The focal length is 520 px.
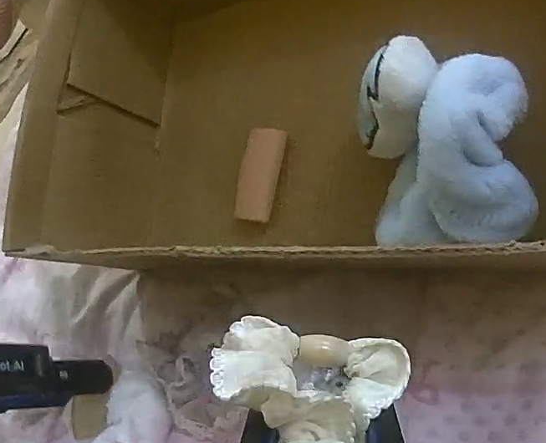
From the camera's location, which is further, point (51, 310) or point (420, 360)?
point (51, 310)

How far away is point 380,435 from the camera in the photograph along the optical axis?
0.095 metres

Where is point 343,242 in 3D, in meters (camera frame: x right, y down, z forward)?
(0.034, 0.010, 0.248)

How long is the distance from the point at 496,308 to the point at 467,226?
0.044 metres

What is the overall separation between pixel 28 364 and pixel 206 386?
0.286 ft

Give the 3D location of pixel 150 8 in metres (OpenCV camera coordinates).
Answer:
(-0.086, -0.149, 0.330)

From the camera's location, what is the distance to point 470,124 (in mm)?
158

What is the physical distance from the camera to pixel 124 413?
0.254m

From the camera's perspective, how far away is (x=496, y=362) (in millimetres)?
184

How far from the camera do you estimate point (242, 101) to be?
305mm

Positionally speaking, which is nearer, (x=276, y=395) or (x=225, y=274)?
(x=276, y=395)

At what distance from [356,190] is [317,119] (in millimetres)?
50

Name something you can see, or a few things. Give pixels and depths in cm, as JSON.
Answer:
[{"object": "cream frilly cloth", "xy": [320, 435], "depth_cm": 9.9}]

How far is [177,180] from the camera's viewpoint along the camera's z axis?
1.047 ft

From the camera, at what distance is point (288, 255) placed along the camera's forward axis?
0.157 m

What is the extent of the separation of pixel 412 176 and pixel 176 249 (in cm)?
10.0

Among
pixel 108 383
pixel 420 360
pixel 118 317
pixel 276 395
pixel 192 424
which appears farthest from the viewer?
pixel 118 317

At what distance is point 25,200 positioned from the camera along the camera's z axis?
0.813 ft
